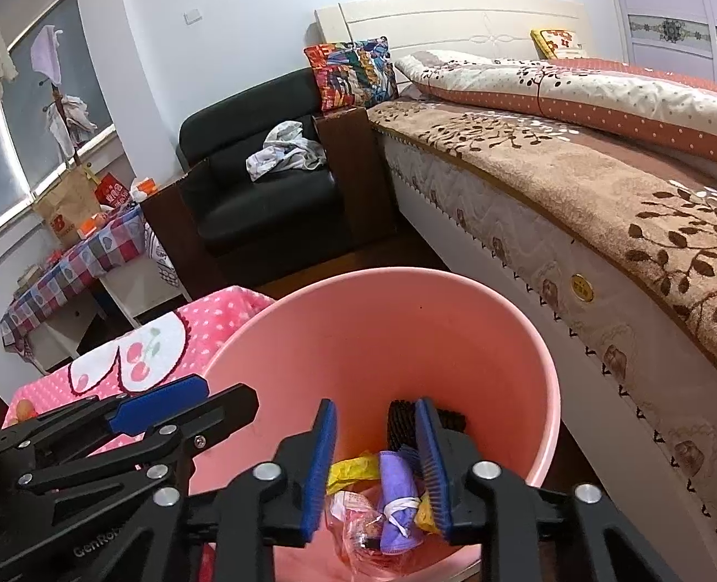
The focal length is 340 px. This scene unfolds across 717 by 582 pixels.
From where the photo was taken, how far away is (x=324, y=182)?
3.767 feet

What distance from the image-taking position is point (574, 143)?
44.2 cm

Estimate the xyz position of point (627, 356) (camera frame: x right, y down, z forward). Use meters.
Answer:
(0.308, 0.068, 0.294)

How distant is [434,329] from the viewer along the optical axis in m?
0.256

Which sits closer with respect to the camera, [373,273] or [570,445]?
[373,273]

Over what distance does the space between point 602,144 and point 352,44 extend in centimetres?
133.4

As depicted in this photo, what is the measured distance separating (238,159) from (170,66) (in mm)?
788

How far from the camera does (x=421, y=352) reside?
0.277 meters

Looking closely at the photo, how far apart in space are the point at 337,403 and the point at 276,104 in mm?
1520

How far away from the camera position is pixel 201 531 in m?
0.058

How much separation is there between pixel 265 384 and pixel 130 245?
1.258 metres

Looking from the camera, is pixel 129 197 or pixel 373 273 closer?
pixel 373 273

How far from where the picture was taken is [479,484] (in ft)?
0.218

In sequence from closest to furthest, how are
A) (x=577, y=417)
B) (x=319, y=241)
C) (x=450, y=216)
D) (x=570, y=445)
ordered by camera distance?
(x=577, y=417) < (x=570, y=445) < (x=450, y=216) < (x=319, y=241)

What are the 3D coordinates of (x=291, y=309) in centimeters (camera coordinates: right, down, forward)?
(-5.2, 1.4, 25.8)

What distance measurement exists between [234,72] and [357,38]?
0.648 m

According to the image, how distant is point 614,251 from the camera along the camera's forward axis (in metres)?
0.271

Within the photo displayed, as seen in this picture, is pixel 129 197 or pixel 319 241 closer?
pixel 319 241

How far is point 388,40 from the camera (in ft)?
4.441

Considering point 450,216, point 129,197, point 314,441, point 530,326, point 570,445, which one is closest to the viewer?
point 314,441

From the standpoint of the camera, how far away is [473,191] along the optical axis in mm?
594

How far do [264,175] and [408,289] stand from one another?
3.943 ft

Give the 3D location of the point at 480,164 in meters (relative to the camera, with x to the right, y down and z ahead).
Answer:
(0.199, -0.216, 0.513)
